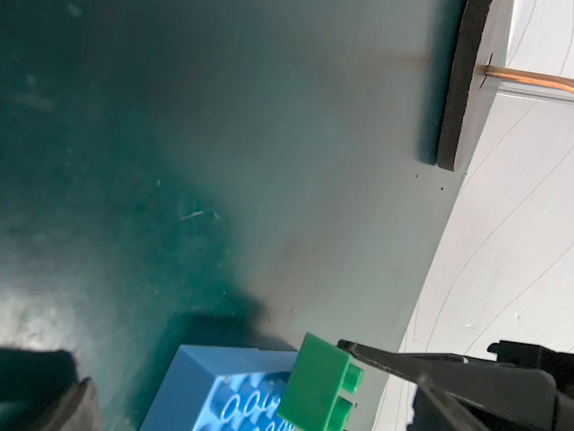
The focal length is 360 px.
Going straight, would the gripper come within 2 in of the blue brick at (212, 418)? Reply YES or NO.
YES
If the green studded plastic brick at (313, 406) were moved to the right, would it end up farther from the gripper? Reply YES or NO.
YES
